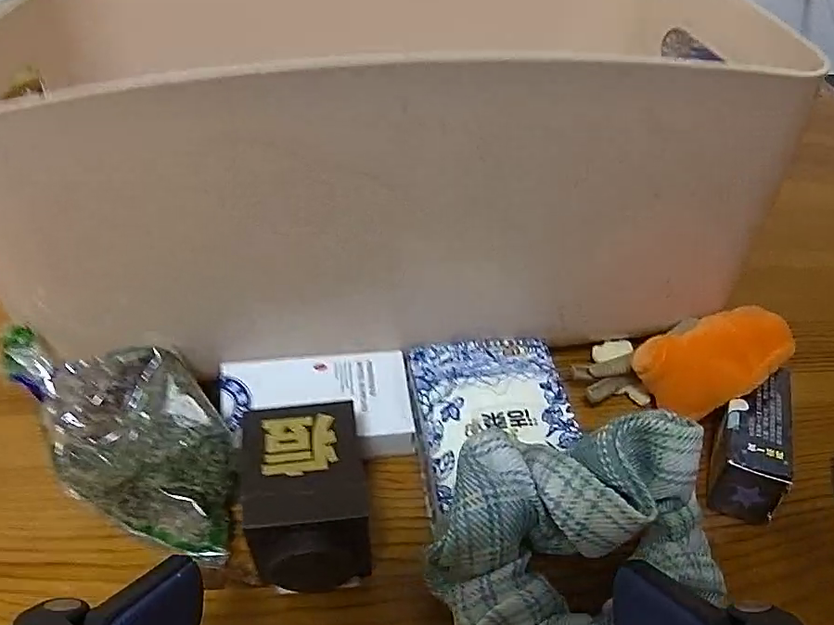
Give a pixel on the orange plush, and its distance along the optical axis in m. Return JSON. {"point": [715, 350], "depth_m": 0.208}
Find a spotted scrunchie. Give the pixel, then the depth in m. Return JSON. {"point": null, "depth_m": null}
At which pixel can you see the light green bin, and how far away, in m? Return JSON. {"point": null, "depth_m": null}
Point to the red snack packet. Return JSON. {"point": null}
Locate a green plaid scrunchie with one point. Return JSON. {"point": [567, 537]}
